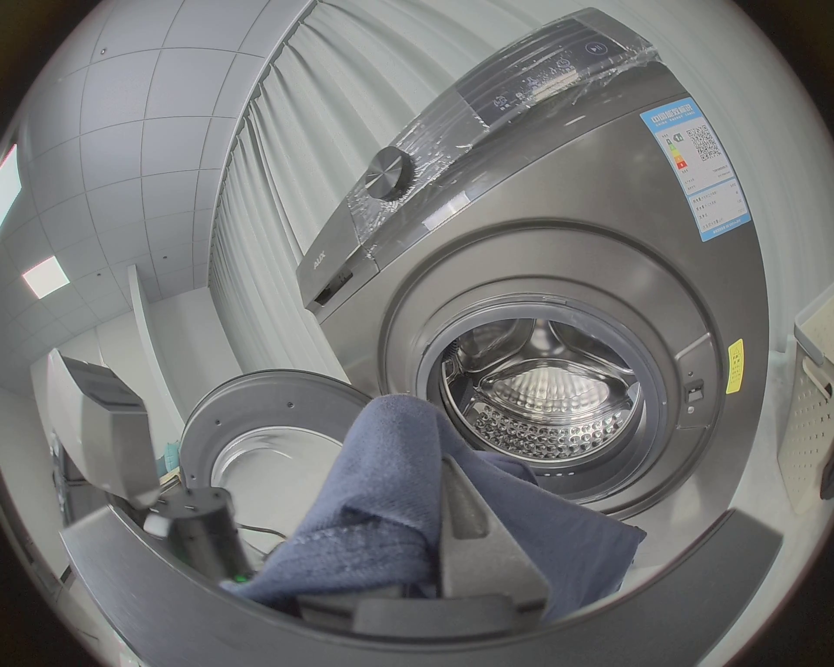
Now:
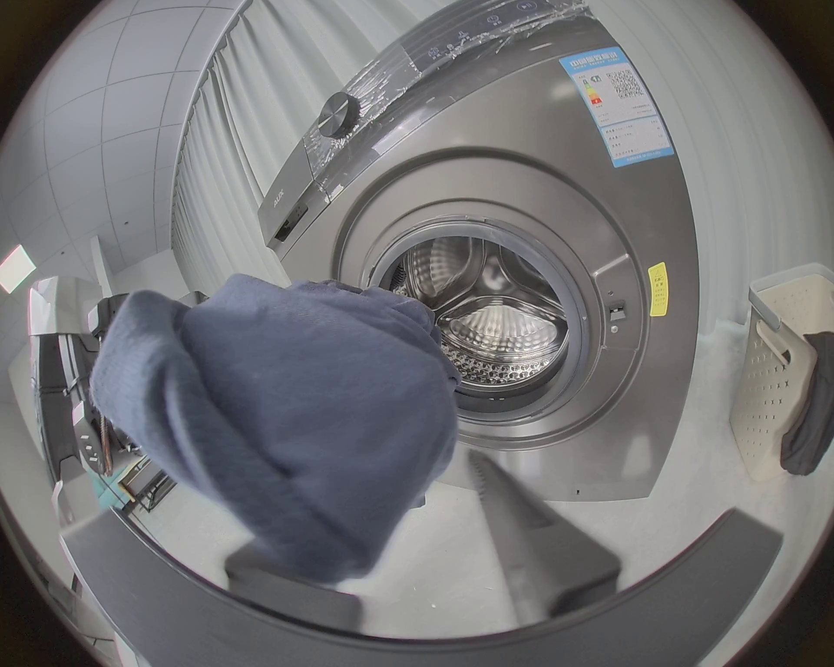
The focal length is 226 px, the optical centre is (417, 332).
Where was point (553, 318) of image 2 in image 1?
[604, 377]
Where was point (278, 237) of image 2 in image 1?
[318, 301]
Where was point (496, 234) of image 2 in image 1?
[577, 318]
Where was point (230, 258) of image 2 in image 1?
[265, 304]
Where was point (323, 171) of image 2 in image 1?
[372, 236]
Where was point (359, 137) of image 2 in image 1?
[415, 200]
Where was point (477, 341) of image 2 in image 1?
[523, 403]
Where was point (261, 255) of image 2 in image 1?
[298, 309]
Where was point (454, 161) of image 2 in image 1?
[528, 233]
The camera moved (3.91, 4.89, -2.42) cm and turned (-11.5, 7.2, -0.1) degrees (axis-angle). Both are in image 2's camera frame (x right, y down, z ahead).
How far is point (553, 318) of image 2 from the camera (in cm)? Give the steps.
Same point in image 1: (604, 377)
Lens distortion: too large to triangulate
Depth by eye ~ 50.4 cm
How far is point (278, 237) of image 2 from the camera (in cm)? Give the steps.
Same point in image 1: (318, 301)
Lens distortion: too large to triangulate
Depth by eye ~ 36.2 cm
